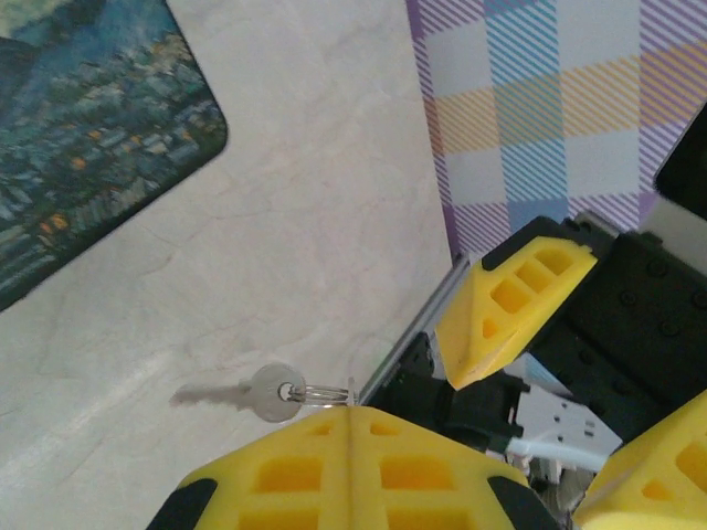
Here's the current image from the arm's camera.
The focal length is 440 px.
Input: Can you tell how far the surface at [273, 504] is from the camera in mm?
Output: 57
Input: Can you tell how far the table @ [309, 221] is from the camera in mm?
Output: 404
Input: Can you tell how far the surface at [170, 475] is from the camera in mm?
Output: 289
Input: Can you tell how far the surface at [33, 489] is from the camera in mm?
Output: 224
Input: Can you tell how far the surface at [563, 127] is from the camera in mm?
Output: 592
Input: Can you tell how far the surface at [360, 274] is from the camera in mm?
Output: 476
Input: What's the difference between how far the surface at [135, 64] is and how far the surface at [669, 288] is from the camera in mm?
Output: 27
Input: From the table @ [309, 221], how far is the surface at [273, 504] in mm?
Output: 355
